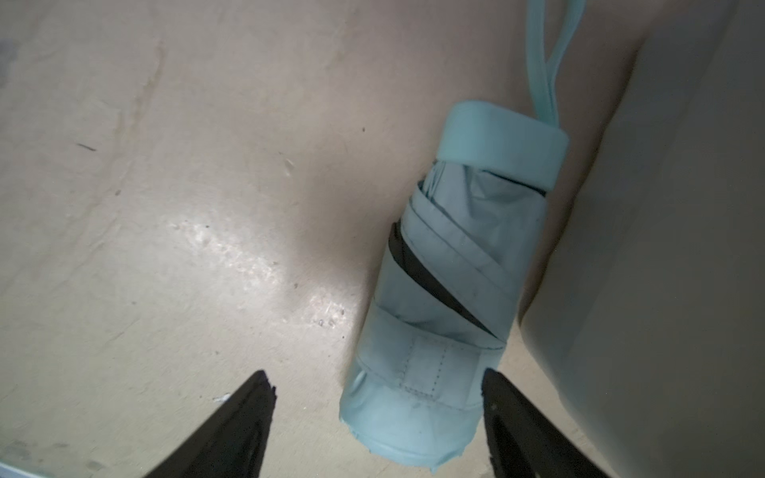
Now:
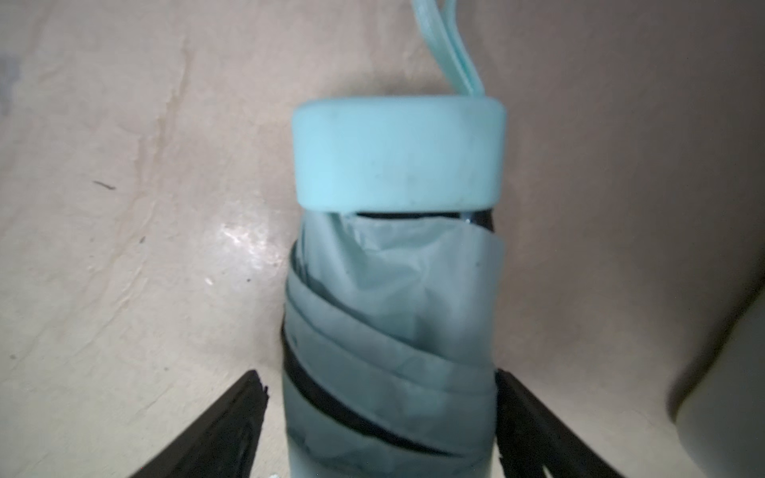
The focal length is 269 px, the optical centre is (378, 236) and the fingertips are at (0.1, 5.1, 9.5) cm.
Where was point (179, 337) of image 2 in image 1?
[146, 275]
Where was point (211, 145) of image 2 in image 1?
[179, 120]
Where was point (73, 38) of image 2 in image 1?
[67, 31]
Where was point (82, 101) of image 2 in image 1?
[71, 80]
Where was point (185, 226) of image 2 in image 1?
[155, 182]
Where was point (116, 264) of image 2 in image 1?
[93, 213]
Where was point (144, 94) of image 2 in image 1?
[125, 78]
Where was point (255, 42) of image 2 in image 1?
[215, 47]
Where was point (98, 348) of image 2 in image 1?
[71, 286]
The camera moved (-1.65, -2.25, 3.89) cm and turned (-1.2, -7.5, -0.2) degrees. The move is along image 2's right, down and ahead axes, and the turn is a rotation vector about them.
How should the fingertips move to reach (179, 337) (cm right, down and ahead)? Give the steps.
Match in image 1: (146, 275)
Lens distortion: small
Without the rotation = (146, 275) rotated by (1.2, 7.5, 0.2) degrees = (202, 265)
Shift in y = 265 - 337 = -72 px
Pixels from centre = 265 - 236 = 29 px
Depth = (focal length * move down - pixels from centre * move ahead) / shift = (269 * (-2.25) - 29 * 3.89) / (-72) = (-605.25 - 112.81) / (-72) = -718.06 / (-72) = 10.0 cm
Right of the camera: about -7.4 cm
Down from the camera: about 3.5 cm
Offset = (right, down, depth) - fingertips = (-7.4, 3.5, 10.0) - (0.1, 5.1, 9.5) = (-7.5, -1.6, 0.5) cm
Is that point where the fingertips would close? no
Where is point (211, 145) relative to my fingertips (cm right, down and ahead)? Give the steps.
Match in image 1: (179, 120)
Lens distortion: small, but non-square pixels can throw off triangulation
Estimated depth: about 8.8 cm
Right of the camera: about -5.5 cm
Down from the camera: about -2.8 cm
Offset = (right, down, depth) - fingertips = (-5.5, -2.8, 8.8) - (0.1, 5.1, 9.5) = (-5.6, -7.9, -0.7) cm
Is that point where the fingertips would close? no
